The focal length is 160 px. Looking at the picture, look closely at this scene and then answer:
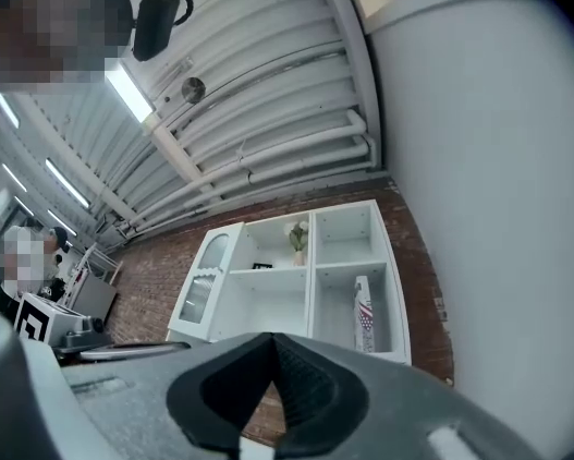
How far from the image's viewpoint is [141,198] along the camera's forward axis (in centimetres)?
232.5

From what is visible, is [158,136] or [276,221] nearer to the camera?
[276,221]

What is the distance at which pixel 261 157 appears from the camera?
4.268 feet

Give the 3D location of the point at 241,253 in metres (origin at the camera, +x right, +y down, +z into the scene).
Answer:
(-0.257, 0.130, 0.894)

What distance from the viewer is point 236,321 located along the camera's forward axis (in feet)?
2.381

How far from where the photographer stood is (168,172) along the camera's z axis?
1938mm

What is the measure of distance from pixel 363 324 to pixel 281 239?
667mm

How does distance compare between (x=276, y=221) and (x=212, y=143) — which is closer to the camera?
(x=276, y=221)

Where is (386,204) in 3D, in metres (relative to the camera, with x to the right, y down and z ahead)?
(0.725, -0.197, 1.126)

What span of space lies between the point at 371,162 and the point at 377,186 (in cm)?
19.9

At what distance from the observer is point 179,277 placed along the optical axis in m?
1.386

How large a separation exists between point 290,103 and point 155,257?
96.73 inches

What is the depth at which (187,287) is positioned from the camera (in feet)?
2.564

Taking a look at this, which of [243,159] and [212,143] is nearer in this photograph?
[243,159]

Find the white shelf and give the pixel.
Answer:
(312, 257)

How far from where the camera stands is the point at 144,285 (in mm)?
1546

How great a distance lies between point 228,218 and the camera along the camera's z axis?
174.2 centimetres

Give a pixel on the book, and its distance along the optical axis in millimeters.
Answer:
(365, 313), 465 millimeters

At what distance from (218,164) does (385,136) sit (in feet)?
5.715
